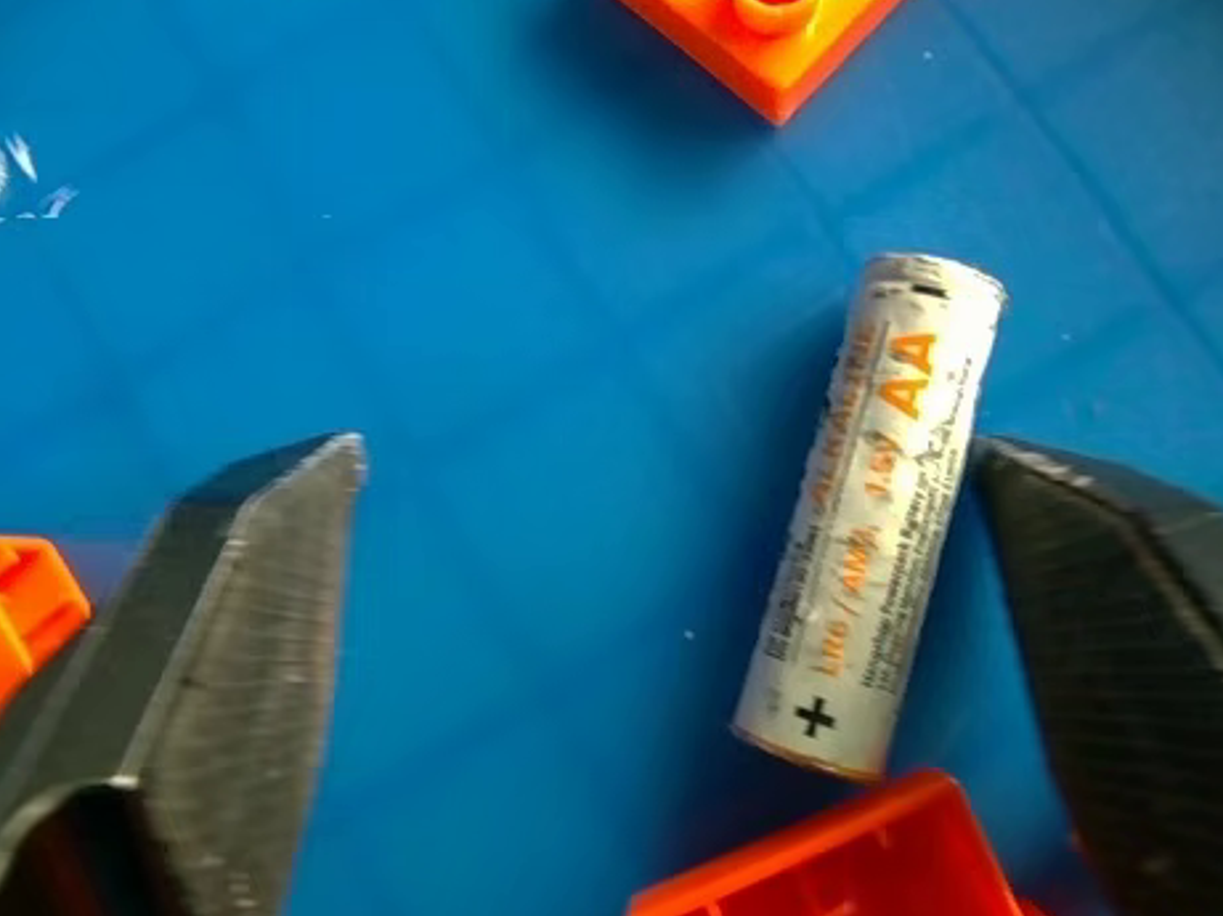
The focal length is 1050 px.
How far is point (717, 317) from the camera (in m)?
0.11
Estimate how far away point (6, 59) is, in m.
0.13
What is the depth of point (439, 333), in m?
0.12
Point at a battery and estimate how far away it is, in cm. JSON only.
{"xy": [871, 516], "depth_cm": 9.5}
